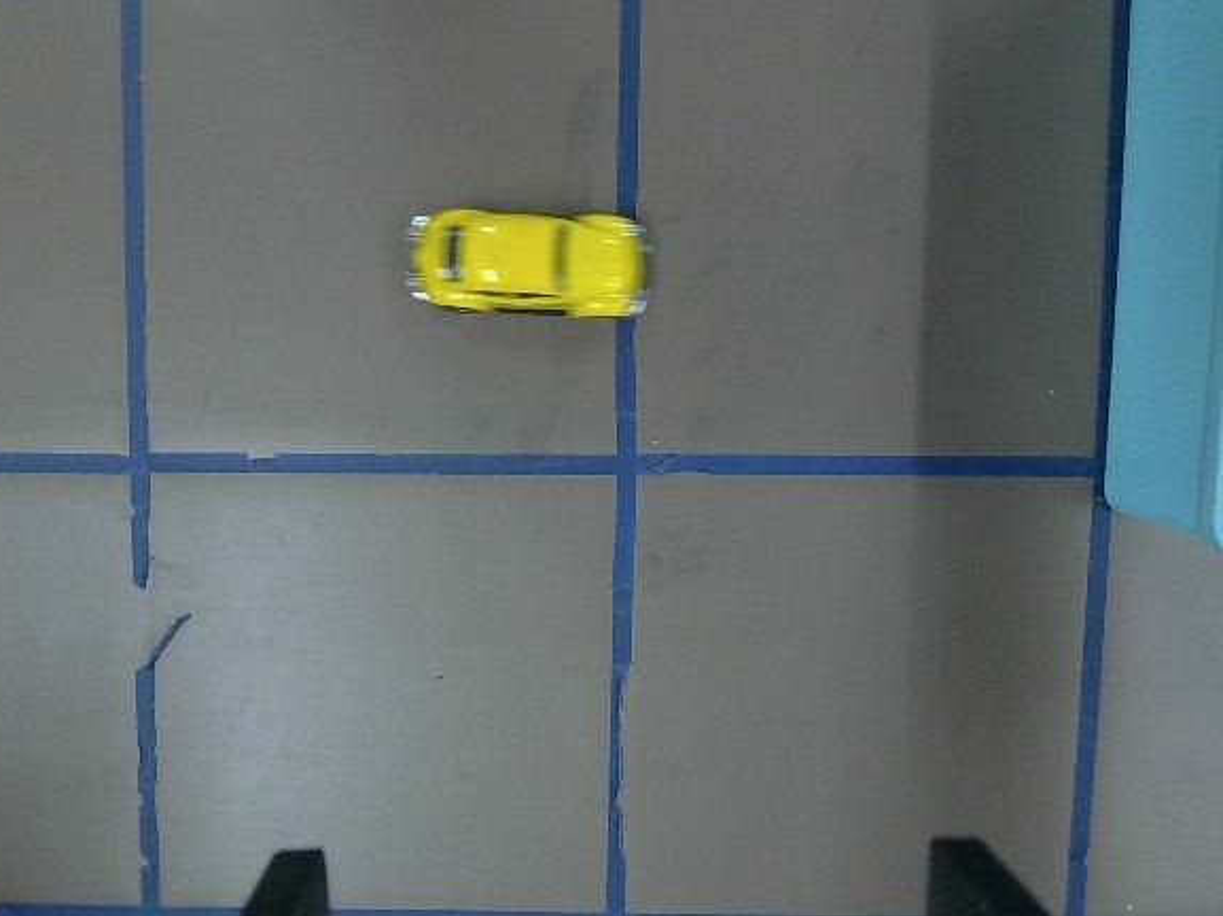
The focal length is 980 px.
[request] From end to end, how long is the car at [528, 263], in metres? No need to be exact. Return JSON.
[reply] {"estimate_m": 0.11}
[request] For a two-finger grasp, how wide is the car at [528, 263], in metres? No need to be exact. Return JSON.
[reply] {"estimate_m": 0.05}
